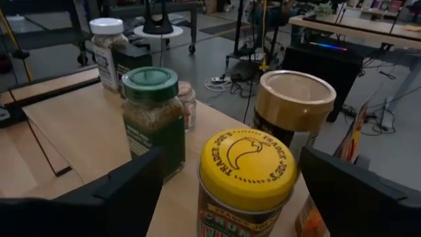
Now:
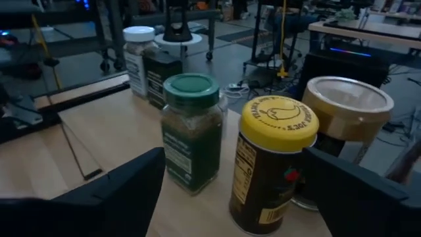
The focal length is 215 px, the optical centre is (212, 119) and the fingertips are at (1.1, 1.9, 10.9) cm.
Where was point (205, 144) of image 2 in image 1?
[167, 136]
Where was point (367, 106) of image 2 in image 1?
[311, 99]
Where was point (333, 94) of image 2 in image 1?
[282, 87]
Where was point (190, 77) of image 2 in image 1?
[149, 70]
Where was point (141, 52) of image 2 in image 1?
[110, 45]
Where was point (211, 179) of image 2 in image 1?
[177, 170]
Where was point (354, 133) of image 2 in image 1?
[300, 124]
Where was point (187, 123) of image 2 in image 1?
[147, 116]
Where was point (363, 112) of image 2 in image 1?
[307, 104]
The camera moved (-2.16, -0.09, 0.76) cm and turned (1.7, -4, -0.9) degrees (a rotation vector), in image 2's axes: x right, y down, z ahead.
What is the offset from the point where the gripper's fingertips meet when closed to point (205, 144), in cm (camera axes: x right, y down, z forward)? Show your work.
Same point in image 1: (167, 136)
Lens distortion: small
Without the rotation = (167, 136) rotated by (-1.7, 4, 0.9) degrees = (182, 142)
Disparity in x = 182 - 205 = -23 px
Pixels from centre = 182 - 212 = -30 px
Depth = (focal length * move right - pixels from centre * move ahead) / disparity = (215 * (-2.16) - (-30) * 0.76) / (-23) = (-464.4 - (-22.8)) / (-23) = -441.6 / (-23) = 19.2 cm
Right of the camera = (x - centre x) * depth / focal length = (205 - 212) * 19.2 / 215 = -0.6 cm
Down from the camera = (y - centre y) * depth / focal length = (144 - 119) * 19.2 / 215 = 2.2 cm
Offset = (right, down, depth) - fingertips = (-0.6, 2.2, 19.2) - (1.1, 1.9, 10.9) = (-1.7, 0.3, 8.3) cm
Between the fingers? no
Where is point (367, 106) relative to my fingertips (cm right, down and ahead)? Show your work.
Same point in image 1: (311, 99)
Lens distortion: small
Without the rotation = (311, 99) rotated by (-1.7, 4, 0.9) degrees = (330, 107)
Disparity in x = 330 - 367 = -37 px
Pixels from centre = 330 - 212 = 118 px
Depth = (focal length * move right - pixels from centre * move ahead) / disparity = (215 * (-2.16) - 118 * 0.76) / (-37) = (-464.4 - 89.68) / (-37) = -554.08 / (-37) = 15.0 cm
Right of the camera ~ 11.0 cm
Down from the camera ~ -0.9 cm
Offset = (right, down, depth) - fingertips = (11.0, -0.9, 15.0) - (1.1, 1.9, 10.9) = (9.9, -2.8, 4.1) cm
Between the fingers? no
